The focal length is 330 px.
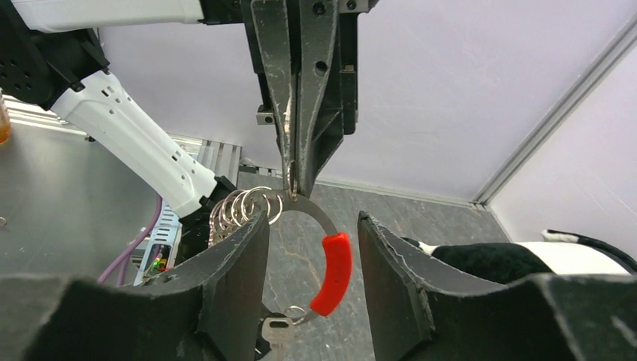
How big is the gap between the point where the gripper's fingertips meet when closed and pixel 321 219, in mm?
51

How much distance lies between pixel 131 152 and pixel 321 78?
299 mm

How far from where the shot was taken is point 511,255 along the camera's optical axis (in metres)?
0.553

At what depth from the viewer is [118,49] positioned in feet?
1.979

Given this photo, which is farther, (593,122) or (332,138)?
(593,122)

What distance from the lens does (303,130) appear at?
0.192m

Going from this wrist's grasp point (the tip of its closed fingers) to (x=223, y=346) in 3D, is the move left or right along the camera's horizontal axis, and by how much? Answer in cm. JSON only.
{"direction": "left", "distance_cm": 2.1}

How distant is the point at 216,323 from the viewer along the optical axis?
0.071m

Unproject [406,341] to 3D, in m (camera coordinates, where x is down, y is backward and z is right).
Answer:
(0.036, -0.073, 0.020)

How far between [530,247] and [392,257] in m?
0.604

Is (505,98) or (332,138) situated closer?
(332,138)

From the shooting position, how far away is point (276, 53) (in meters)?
0.194

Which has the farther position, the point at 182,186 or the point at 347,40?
the point at 182,186

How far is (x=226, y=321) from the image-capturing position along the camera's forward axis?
8.0 cm

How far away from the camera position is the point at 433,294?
5.6cm

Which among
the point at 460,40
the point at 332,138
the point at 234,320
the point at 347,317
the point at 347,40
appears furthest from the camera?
the point at 460,40

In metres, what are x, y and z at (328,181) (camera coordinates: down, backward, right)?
(0.000, -0.791, 0.029)

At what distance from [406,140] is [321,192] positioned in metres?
0.257

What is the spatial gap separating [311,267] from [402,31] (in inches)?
19.05

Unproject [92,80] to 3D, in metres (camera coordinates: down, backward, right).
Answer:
(-0.112, -0.355, -0.247)

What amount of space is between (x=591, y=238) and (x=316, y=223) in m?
0.576

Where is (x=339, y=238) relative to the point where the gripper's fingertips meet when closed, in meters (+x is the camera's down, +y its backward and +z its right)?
(0.017, -0.048, 0.015)

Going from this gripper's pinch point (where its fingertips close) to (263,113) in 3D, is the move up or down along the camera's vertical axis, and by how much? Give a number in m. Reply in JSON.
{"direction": "up", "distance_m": 0.068}

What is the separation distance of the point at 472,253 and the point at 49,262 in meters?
0.675

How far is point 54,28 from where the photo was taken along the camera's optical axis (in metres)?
0.300

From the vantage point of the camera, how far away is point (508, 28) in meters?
0.645

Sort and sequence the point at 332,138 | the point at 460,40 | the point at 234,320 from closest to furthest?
the point at 234,320
the point at 332,138
the point at 460,40
